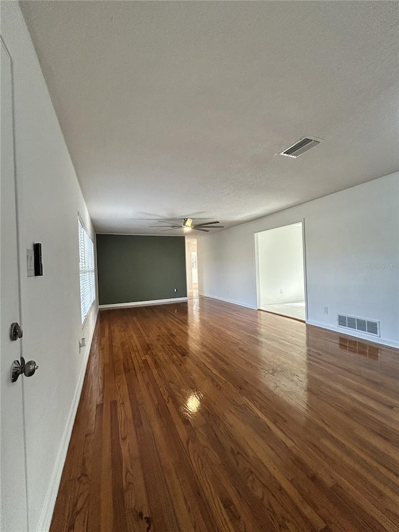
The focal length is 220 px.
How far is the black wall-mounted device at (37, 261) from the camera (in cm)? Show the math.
Opposite edges: (36, 243), (38, 276)
True span ≈ 17.6 cm
Apparent span = √((38 − 36)² + (276 − 243)²) = 33 px
Depth = focal length × true span ÷ apparent span = 220 × 17.6 ÷ 33 = 117.3 cm
